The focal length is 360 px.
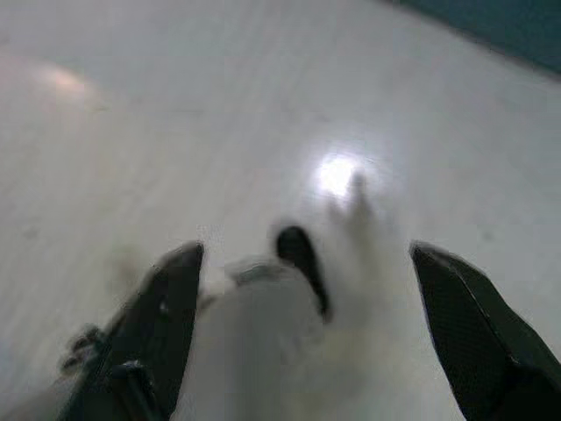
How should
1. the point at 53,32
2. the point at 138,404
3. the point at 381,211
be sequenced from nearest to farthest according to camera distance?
the point at 138,404 < the point at 381,211 < the point at 53,32

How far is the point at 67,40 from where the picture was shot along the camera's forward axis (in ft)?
2.671

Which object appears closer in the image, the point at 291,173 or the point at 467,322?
the point at 467,322

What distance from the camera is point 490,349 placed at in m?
0.071

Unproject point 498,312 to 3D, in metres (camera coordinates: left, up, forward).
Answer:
(-0.047, -0.023, 0.075)

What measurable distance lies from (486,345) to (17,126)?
3.430 feet

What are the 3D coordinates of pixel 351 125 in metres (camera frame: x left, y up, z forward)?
(-0.122, 0.133, 0.602)

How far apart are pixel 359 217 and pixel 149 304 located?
0.553m

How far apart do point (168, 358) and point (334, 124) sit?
570mm

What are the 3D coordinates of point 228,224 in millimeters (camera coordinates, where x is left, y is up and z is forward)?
(97, -39, 663)

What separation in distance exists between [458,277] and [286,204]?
1.809 feet

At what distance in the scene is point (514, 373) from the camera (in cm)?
6.6

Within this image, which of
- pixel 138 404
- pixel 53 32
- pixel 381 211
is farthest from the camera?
pixel 53 32

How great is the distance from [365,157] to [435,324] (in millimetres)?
525

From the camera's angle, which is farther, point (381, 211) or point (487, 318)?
point (381, 211)

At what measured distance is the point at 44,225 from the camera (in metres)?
0.826

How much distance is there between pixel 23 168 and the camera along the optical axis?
0.842 meters

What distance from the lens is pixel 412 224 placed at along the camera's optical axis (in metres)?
0.587

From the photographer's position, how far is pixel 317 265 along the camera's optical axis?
2.047ft

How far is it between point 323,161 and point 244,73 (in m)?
0.220

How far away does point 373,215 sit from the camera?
0.600 m

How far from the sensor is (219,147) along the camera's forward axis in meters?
0.666

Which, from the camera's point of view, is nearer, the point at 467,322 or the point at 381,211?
the point at 467,322
